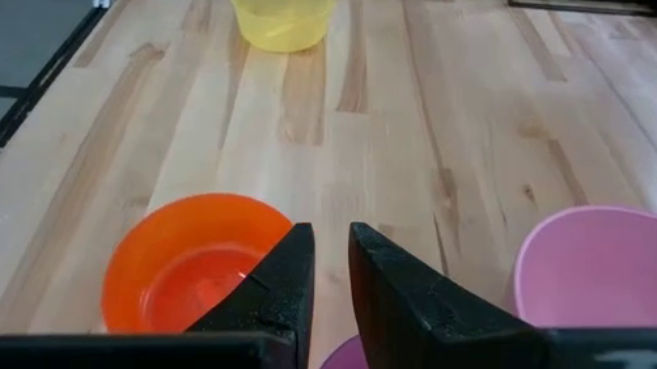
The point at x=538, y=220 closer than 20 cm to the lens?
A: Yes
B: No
B
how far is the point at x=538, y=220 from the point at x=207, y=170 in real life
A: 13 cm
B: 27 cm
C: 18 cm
B
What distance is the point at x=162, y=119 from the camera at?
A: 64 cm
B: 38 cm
B
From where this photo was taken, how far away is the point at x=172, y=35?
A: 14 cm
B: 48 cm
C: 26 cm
B
